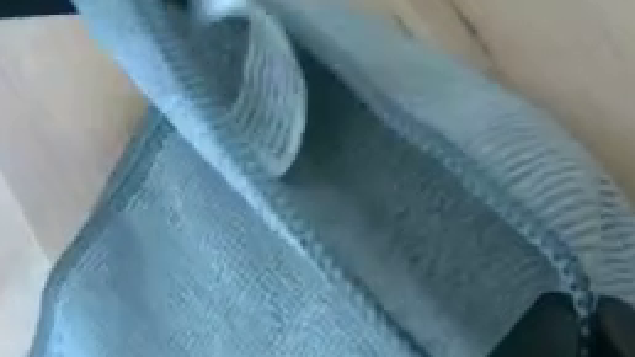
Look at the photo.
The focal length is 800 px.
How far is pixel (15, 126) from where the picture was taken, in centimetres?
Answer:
about 26.4cm
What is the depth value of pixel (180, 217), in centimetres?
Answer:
about 21.6cm
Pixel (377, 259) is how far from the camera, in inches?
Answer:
about 6.9in
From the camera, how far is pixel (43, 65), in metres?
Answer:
about 0.257m
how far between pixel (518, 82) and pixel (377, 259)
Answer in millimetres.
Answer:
about 49mm
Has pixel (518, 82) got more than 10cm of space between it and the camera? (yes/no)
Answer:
yes
